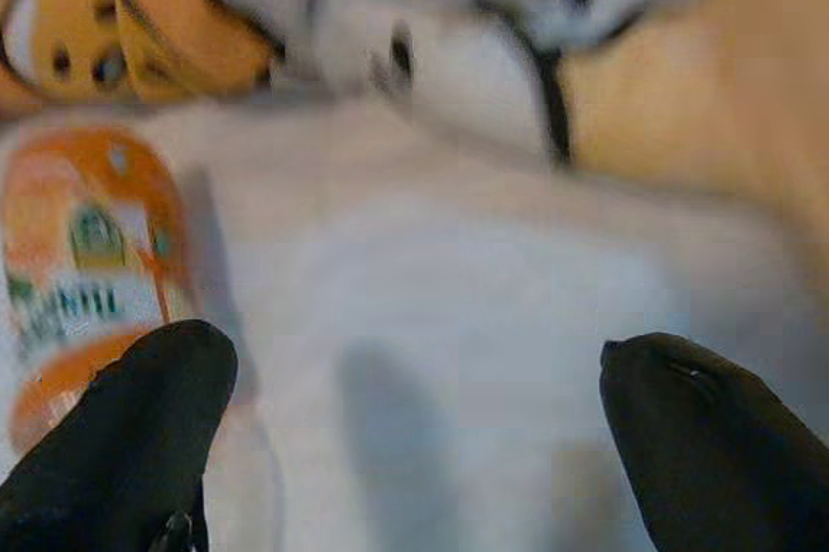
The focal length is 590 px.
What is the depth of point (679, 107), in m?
0.121
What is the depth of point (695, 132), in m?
0.121
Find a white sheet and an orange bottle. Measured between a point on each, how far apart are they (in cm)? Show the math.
White sheet: at (418, 489), depth ~ 13.6 cm
Orange bottle: at (91, 211), depth ~ 15.2 cm
Offset in the image plane ~ 10.7 cm
Depth offset = 15.2 - 13.6 = 1.6 cm
Straight-line distance = sqrt(offset in the image plane**2 + depth offset**2) = sqrt(10.7**2 + 1.6**2) = 10.8 cm
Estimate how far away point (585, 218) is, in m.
0.139
